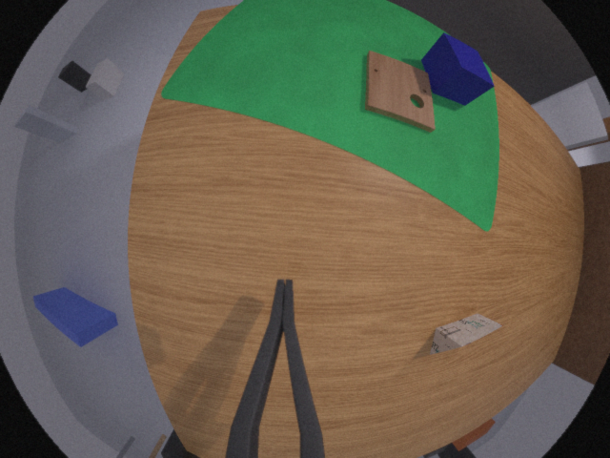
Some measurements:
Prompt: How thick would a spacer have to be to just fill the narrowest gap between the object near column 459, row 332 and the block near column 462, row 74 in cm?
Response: 25.0 centimetres.

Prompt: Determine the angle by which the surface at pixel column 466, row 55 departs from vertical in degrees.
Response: 90°.

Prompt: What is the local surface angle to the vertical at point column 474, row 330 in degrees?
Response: 0°.

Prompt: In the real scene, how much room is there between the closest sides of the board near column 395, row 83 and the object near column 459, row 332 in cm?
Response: 19.7 centimetres.

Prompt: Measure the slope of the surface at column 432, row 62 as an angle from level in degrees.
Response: 90°.

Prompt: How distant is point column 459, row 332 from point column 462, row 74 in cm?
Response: 25.2 centimetres.

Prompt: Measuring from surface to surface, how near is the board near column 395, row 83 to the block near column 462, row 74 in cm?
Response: 0.4 centimetres.

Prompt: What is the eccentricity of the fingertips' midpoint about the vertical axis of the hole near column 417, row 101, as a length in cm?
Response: 20.0 centimetres.

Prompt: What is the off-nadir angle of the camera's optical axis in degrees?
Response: 4°.

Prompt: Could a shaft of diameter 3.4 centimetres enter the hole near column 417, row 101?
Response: No.

